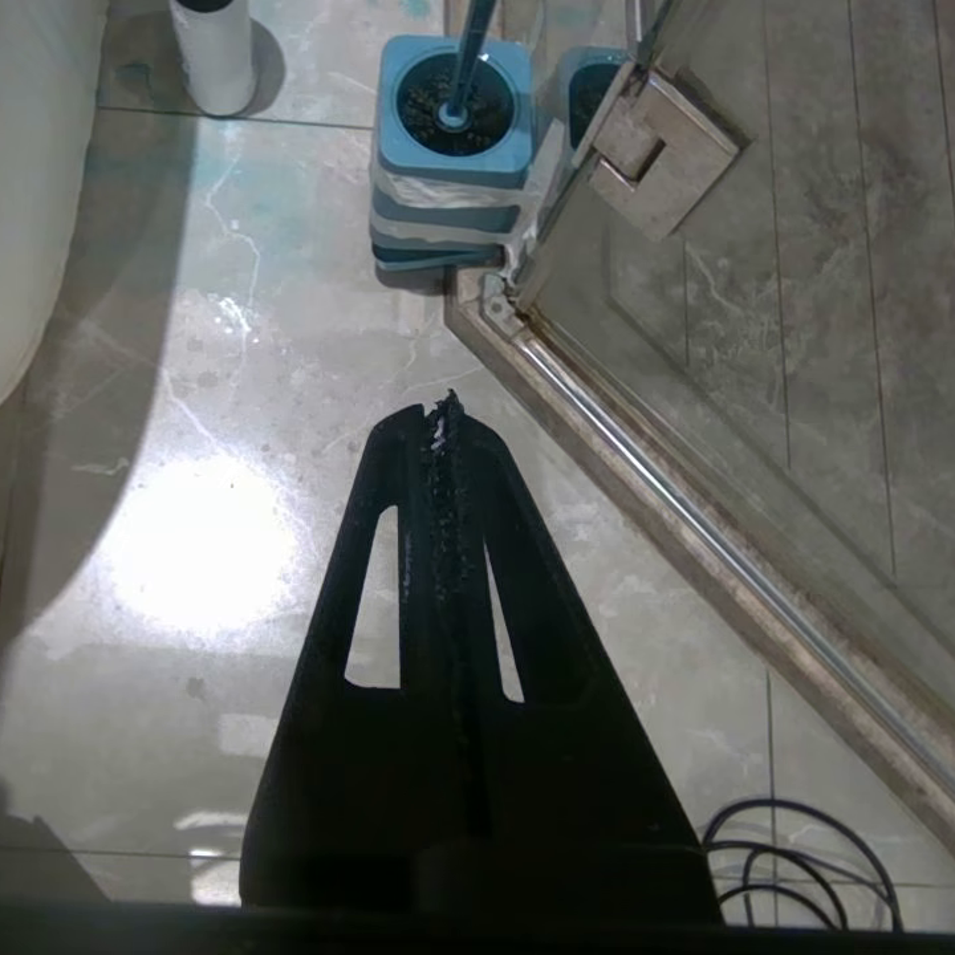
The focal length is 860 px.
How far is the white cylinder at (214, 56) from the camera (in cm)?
68.8
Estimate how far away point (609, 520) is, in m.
0.663
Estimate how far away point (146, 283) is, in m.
0.696
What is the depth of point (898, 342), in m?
0.413
